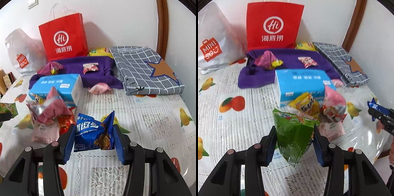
Query: So is the blue chocolate chip cookie packet at pixel x=91, y=134 further from the camera than 0.05 m, would you say? Answer yes or no.
Result: yes
Query: If I'm looking through this camera, how far away is the folded grey checked cloth at pixel x=145, y=68, in metres? A rough figure will do. Just the number.
Result: 0.34
Query: which is deeper the surface at x=70, y=166 or the surface at x=61, y=36
Result: surface at x=61, y=36
Query: How far off is the surface at x=116, y=44 from whoever took this picture, in metres? A rough figure will do. Just the number.
Result: 0.50
Query: Could you estimate how far the surface at x=38, y=139 is from the camera, in metres? A rough figure will do. Just the number.
Result: 0.16
